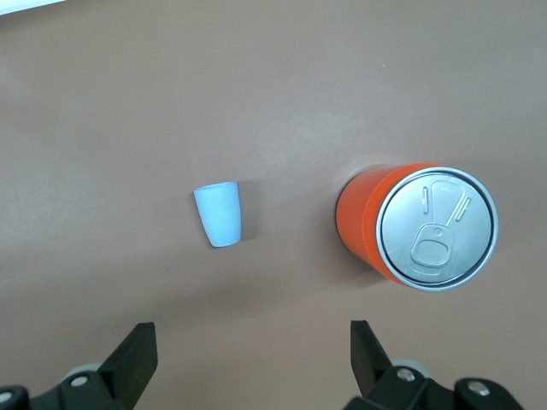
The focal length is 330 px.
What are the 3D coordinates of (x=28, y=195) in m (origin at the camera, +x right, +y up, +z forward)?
(-0.460, 0.021, 0.610)

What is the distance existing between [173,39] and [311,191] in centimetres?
37.7

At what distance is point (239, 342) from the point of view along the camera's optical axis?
0.65 m

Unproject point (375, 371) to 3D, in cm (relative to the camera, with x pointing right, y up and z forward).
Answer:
(3.5, -5.8, 11.5)

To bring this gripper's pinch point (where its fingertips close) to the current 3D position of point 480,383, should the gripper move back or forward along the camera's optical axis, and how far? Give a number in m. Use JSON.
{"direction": "back", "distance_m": 0.070}

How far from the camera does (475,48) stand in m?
0.62

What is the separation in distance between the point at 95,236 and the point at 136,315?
0.561ft

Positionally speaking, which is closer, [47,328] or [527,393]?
[47,328]

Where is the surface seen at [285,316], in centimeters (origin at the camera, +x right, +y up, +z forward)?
(2.0, -21.5, 64.5)

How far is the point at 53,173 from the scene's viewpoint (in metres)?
0.61

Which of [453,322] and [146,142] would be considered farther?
[453,322]

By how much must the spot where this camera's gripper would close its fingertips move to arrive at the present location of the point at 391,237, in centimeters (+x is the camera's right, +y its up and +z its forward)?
(16.3, 1.8, 26.9)

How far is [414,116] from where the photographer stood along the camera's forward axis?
62.3 centimetres

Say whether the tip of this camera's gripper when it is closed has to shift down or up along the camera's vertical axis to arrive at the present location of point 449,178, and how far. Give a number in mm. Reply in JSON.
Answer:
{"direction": "up", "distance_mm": 97}

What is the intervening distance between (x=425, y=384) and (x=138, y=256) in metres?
0.61

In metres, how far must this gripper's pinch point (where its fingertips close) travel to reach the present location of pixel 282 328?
0.52

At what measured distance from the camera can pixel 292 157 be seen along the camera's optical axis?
62.2 cm

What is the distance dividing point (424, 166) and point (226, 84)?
375 millimetres

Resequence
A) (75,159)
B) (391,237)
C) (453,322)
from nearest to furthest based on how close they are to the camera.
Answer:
(391,237)
(75,159)
(453,322)

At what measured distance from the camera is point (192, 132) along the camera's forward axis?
24.12 inches

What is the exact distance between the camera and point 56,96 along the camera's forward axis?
600 millimetres

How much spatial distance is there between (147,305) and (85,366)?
0.17m

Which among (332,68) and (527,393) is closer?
(332,68)

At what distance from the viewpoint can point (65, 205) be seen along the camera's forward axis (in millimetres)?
614

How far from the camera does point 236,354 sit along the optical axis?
0.65 meters

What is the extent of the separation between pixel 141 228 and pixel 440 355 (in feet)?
2.10

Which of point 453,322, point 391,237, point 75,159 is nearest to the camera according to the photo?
point 391,237
